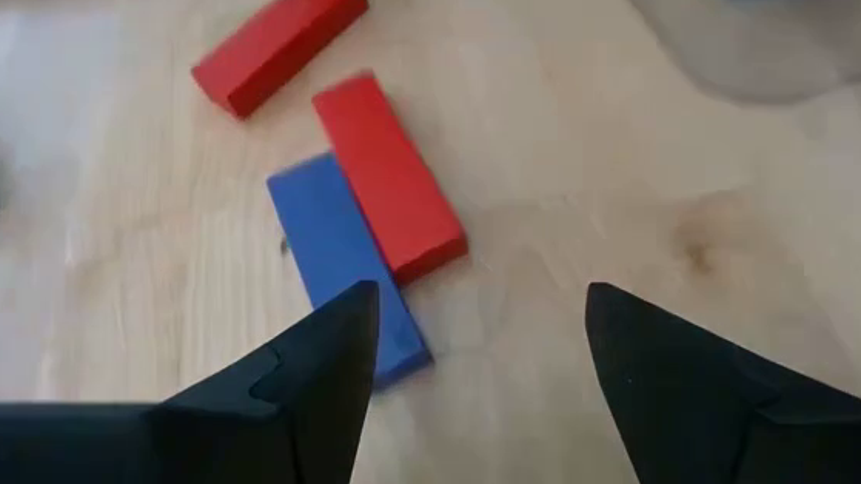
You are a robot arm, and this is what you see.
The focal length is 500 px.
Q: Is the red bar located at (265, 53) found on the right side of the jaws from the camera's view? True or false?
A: False.
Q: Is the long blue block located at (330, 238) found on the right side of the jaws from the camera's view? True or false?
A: False.
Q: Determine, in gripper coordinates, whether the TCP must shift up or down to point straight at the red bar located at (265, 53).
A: Up.
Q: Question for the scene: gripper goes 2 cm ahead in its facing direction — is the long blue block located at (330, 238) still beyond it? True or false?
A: True.
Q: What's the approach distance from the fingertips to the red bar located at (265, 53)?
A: 105 mm.
